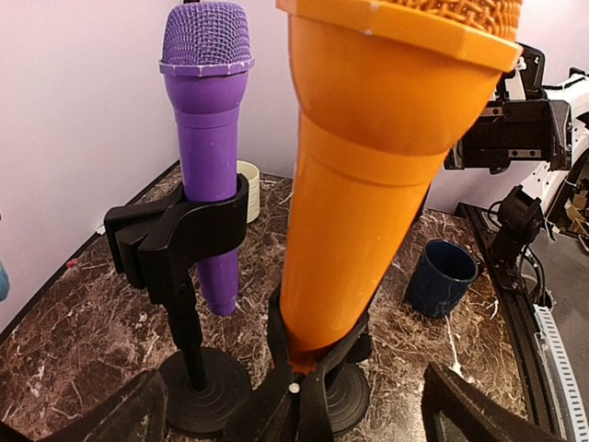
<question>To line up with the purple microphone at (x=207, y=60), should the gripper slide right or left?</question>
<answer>left</answer>
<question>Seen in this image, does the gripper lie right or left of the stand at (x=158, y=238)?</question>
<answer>right</answer>
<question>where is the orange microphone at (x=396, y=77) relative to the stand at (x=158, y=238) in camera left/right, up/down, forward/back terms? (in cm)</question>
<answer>right: 8.2, up: 3.2, back: 10.0</answer>
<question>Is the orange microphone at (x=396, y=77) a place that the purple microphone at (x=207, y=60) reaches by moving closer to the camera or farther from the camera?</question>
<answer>closer</answer>
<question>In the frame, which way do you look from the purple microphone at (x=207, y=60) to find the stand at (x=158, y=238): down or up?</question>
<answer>down</answer>
